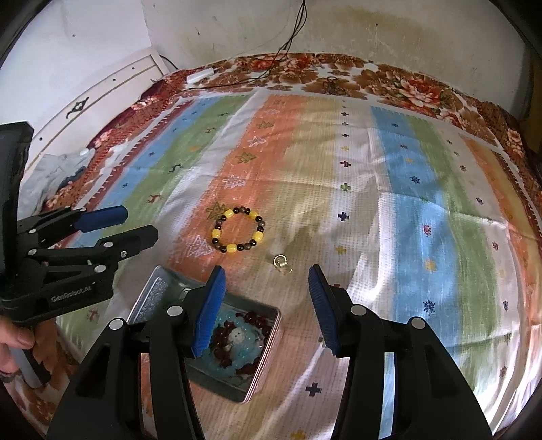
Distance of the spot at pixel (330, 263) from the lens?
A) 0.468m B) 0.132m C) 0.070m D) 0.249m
D
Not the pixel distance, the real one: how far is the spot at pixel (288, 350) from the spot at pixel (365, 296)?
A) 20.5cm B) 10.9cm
B
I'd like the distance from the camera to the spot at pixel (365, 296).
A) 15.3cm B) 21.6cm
B
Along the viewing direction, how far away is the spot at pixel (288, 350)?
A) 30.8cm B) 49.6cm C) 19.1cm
C
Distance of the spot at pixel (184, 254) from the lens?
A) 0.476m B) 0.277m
B
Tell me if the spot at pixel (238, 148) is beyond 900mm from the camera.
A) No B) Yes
A
